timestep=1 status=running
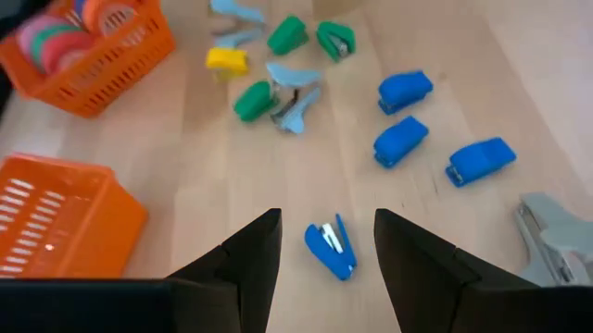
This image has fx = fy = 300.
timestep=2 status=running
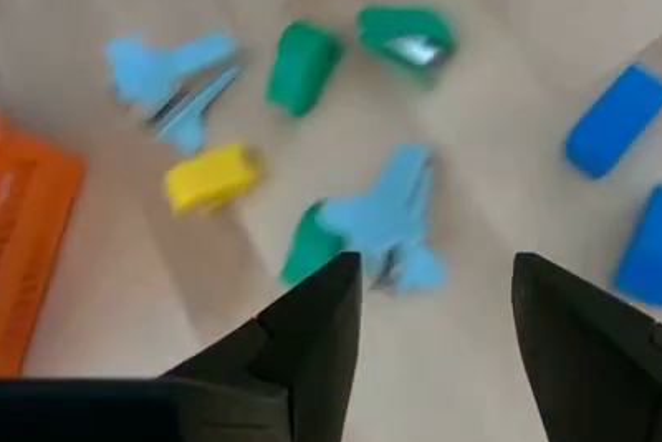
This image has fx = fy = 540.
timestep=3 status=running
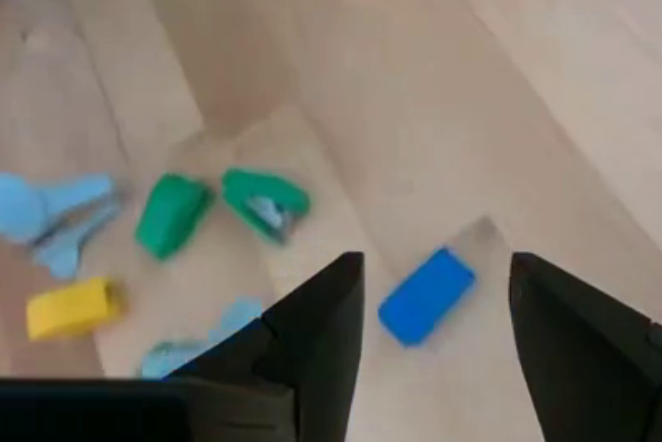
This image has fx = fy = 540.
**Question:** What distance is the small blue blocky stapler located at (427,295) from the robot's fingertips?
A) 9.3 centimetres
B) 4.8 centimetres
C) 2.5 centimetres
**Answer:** A) 9.3 centimetres

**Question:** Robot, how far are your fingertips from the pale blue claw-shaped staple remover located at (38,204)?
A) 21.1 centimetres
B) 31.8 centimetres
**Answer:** A) 21.1 centimetres

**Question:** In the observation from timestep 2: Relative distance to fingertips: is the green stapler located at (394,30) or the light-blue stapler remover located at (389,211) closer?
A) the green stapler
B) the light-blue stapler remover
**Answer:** B) the light-blue stapler remover

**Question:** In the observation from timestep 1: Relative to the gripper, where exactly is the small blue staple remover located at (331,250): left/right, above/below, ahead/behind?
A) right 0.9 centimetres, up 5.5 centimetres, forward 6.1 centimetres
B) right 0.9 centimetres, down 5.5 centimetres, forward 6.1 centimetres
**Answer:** B) right 0.9 centimetres, down 5.5 centimetres, forward 6.1 centimetres

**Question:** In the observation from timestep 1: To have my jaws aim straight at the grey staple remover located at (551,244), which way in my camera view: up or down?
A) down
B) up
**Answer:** A) down

